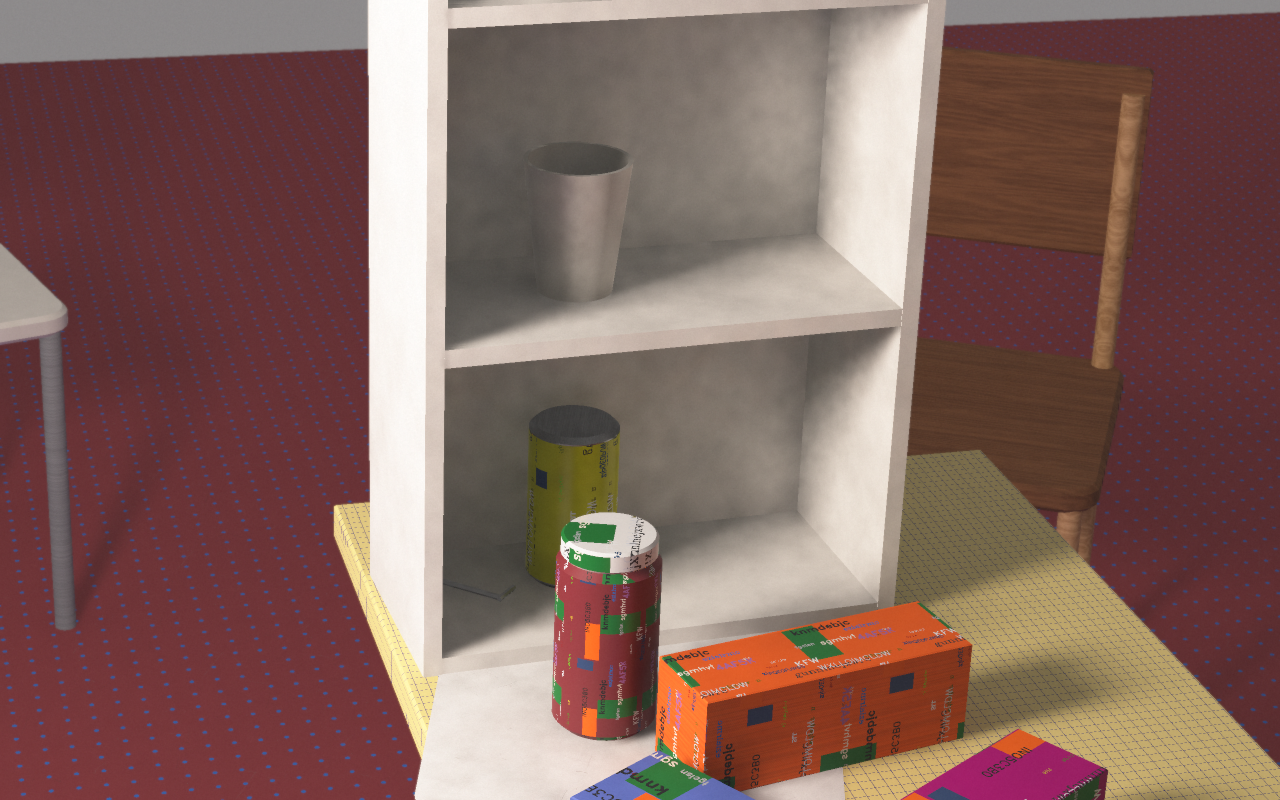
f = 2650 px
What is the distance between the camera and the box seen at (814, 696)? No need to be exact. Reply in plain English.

Approximately 1.7 m.

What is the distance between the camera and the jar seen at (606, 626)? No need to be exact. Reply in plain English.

Approximately 1.7 m.

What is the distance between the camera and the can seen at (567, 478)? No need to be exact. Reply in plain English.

Approximately 1.9 m.

